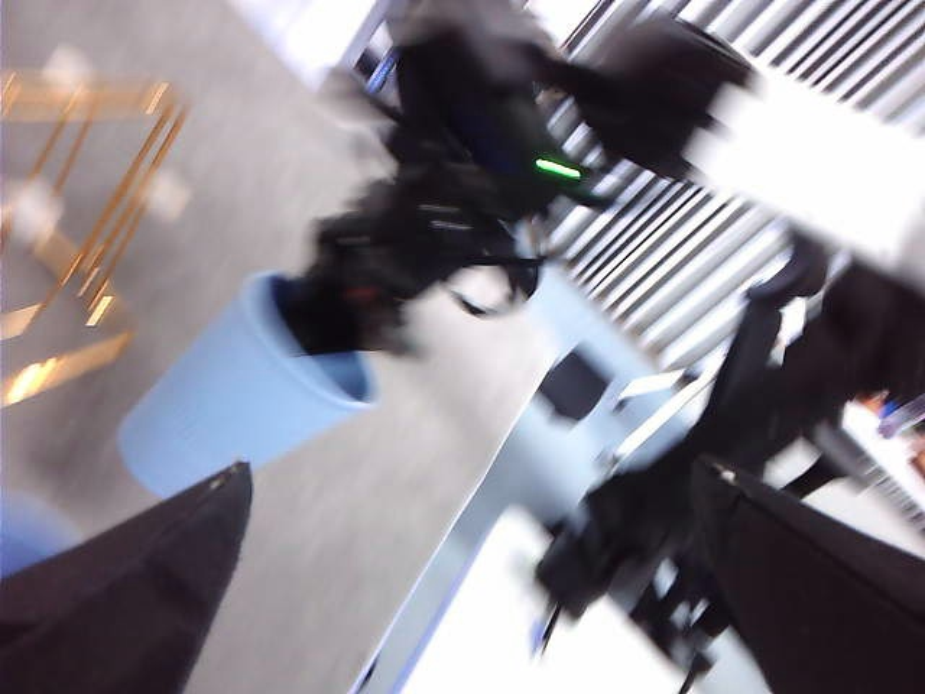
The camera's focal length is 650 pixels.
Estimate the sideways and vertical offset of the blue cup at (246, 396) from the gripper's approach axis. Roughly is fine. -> 11cm to the left; 7cm down
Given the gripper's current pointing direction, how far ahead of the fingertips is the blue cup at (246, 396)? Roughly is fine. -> approx. 19cm
